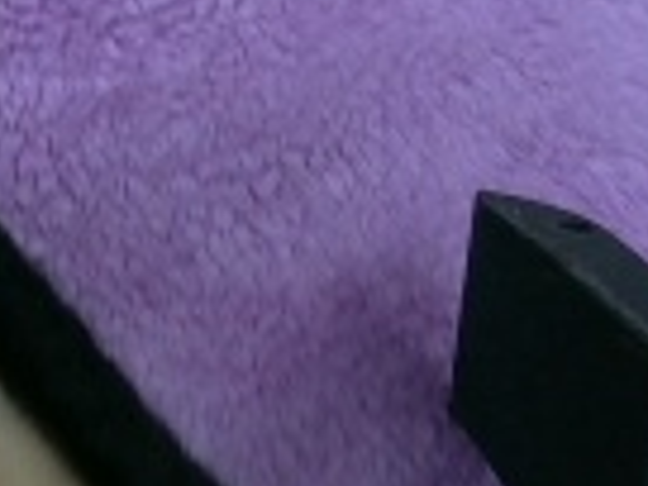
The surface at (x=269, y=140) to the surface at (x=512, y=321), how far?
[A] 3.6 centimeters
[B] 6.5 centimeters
A
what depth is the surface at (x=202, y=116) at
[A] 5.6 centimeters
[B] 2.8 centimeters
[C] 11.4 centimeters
C
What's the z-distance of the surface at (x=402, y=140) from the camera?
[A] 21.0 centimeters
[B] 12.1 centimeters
B
